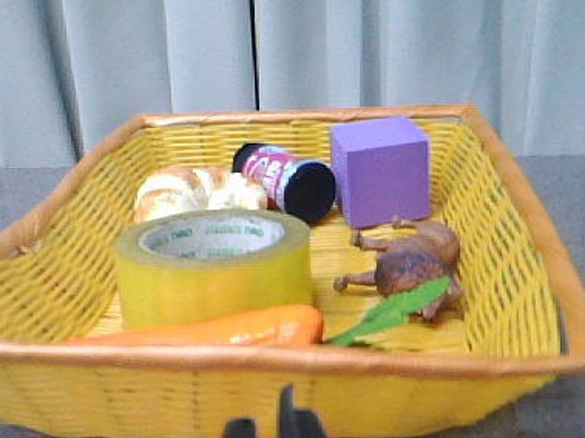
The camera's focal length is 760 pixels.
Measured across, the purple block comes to 6.7 cm.
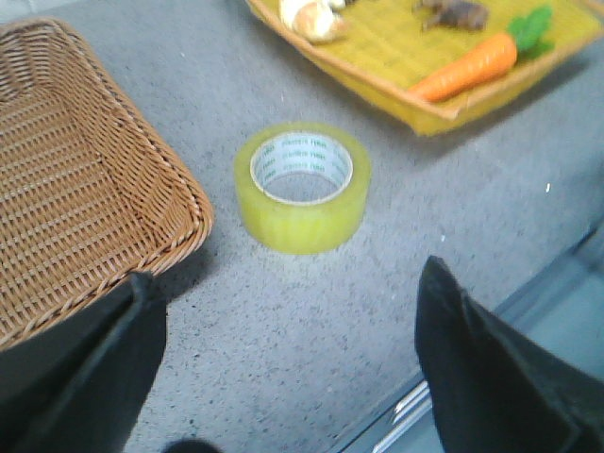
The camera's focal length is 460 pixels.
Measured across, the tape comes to 10.1 cm.
